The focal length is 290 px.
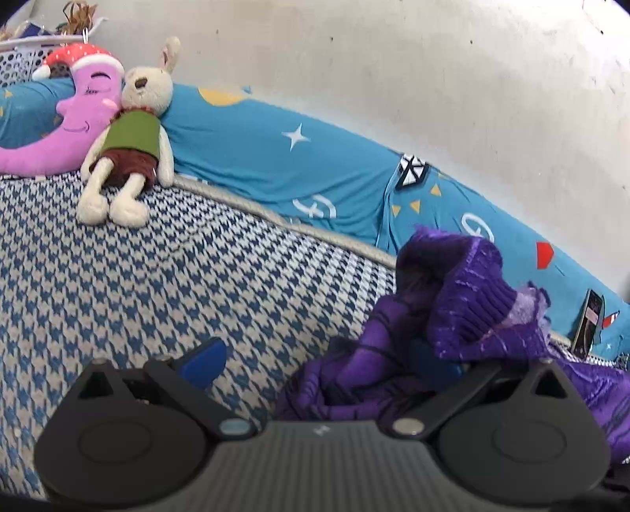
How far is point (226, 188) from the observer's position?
473mm

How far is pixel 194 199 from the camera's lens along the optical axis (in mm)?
427

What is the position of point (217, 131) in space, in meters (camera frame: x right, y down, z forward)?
(-0.185, -0.248, 0.457)

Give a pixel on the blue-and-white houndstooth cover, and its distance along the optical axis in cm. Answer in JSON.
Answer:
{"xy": [158, 276], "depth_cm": 27.0}

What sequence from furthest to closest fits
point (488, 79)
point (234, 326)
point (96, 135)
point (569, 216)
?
point (569, 216) → point (488, 79) → point (96, 135) → point (234, 326)

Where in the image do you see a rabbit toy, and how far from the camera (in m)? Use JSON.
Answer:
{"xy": [130, 142], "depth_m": 0.349}

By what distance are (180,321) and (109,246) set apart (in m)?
0.15

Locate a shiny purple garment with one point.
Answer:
(465, 299)

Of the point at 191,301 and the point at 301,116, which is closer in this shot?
the point at 191,301

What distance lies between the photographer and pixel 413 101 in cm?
48.0

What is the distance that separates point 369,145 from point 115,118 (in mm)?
454

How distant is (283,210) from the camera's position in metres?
0.48

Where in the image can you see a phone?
(589, 319)

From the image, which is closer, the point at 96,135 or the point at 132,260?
the point at 132,260

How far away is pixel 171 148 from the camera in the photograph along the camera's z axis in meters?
0.42

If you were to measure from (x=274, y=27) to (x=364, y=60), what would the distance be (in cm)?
20.5

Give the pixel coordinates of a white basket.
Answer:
(24, 55)

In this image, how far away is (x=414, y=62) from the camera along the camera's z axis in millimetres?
442

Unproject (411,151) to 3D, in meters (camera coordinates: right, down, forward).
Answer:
(0.177, -0.235, 0.527)

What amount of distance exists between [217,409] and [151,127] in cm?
48.8

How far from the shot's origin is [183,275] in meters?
0.29

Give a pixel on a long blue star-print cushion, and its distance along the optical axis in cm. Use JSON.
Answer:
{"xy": [256, 158], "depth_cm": 46.6}

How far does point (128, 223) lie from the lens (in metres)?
0.31
